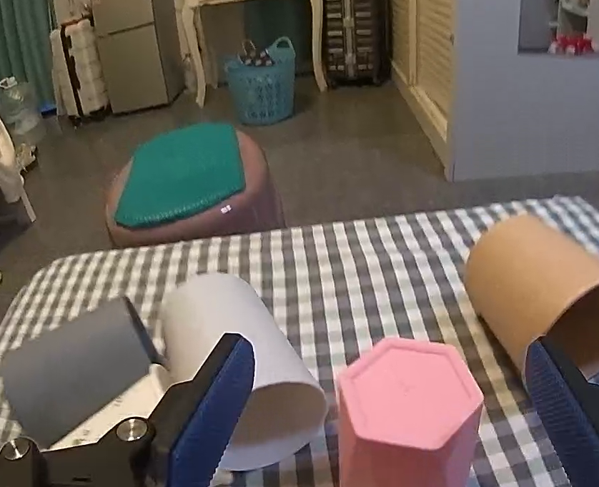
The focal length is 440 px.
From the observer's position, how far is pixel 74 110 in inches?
99.45

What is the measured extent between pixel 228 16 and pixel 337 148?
4.247ft

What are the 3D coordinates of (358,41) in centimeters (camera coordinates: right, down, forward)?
(28.6, -108.9, 219.3)

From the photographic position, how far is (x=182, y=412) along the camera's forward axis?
3.27 inches

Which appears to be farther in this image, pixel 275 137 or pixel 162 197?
pixel 275 137

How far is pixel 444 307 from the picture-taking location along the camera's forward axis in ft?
0.976

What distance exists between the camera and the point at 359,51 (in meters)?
2.225

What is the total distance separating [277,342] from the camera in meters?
0.223

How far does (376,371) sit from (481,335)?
0.149 m

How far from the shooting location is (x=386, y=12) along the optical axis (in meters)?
2.194

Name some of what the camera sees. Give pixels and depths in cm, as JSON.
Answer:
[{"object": "grey box", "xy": [75, 365], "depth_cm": 22.0}, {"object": "green cushion", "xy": [189, 187], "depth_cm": 59.7}, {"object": "brown paper cup", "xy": [552, 302], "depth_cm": 18.8}, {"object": "pink hexagonal cup", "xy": [404, 440], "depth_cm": 13.0}, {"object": "white cup", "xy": [224, 319], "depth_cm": 23.1}]

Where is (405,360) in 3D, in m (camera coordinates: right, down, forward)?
(0.039, 0.044, 0.158)

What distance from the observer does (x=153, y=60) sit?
2.354 m

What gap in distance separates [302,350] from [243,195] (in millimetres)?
323

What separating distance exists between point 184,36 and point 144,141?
2.967ft

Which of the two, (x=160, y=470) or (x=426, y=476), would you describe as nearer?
(x=160, y=470)

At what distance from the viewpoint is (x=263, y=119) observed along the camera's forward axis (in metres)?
2.018

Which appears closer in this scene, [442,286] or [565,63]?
[442,286]
